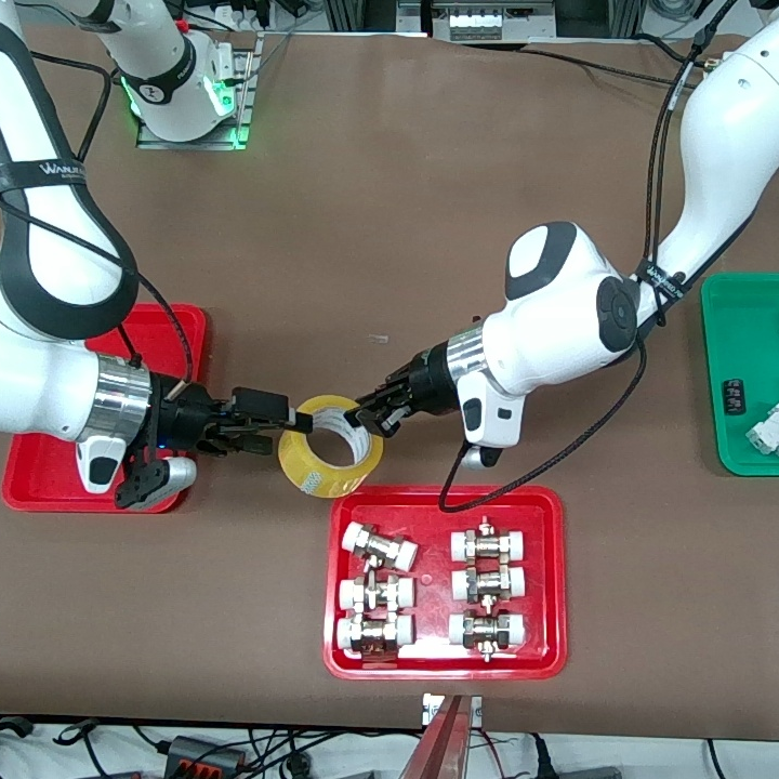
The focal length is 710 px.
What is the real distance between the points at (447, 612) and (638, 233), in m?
0.698
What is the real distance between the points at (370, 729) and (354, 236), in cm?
77.1
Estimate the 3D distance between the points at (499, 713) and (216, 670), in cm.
39.7
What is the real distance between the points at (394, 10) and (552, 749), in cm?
223.3
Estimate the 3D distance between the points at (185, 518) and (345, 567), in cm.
25.6
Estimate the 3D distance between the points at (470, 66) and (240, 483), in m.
0.856
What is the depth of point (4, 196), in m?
0.542
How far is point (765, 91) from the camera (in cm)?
63.0
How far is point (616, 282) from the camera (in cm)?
64.3
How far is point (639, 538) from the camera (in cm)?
104.5
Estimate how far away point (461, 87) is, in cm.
130.4
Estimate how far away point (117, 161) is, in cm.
126.1
